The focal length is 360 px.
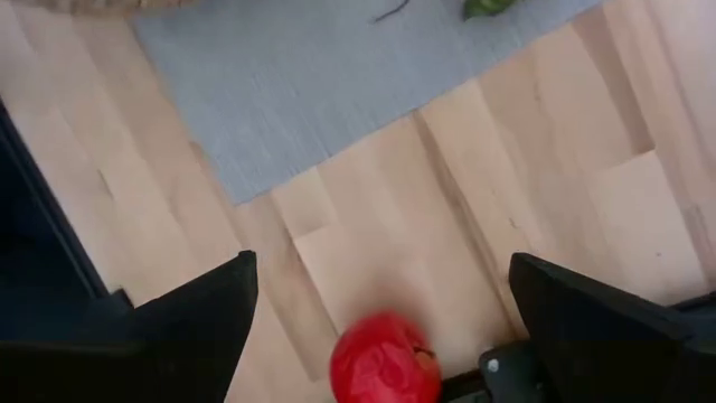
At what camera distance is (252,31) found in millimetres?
284

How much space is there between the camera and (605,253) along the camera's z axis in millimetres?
272

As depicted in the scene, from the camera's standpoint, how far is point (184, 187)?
31.6 cm

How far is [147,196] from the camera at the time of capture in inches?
12.73

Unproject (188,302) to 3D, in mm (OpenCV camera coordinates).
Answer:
(-33, 20, 72)

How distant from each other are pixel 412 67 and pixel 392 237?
0.434 feet

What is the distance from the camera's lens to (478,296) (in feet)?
0.963

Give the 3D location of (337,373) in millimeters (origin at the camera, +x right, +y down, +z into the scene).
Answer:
(-13, 122, 261)

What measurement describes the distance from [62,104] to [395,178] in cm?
30.4

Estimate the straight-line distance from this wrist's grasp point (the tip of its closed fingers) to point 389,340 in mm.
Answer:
166

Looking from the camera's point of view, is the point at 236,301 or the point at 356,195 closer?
the point at 236,301

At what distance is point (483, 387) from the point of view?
288mm

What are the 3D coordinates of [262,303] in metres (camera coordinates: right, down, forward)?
(-0.083, 0.089, 0.324)

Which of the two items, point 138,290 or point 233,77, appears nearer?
point 233,77

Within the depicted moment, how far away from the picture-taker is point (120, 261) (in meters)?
0.339

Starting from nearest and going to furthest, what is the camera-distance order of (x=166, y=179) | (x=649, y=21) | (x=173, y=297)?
(x=173, y=297) → (x=649, y=21) → (x=166, y=179)

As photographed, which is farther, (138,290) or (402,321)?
(138,290)

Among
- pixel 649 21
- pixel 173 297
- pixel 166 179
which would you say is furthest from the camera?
pixel 166 179

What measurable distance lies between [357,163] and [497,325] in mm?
174

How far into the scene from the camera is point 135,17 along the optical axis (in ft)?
0.974

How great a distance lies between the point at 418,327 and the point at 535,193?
143mm

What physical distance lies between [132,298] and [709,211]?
0.480 metres

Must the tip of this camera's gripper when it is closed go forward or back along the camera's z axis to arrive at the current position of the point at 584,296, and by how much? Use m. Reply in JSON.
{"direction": "back", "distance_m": 0.032}

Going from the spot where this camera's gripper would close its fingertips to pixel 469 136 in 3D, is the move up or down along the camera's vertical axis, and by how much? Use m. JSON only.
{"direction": "up", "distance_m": 0.070}

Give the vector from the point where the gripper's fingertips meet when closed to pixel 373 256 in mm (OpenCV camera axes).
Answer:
(4, 25, 192)

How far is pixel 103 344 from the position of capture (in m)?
0.056
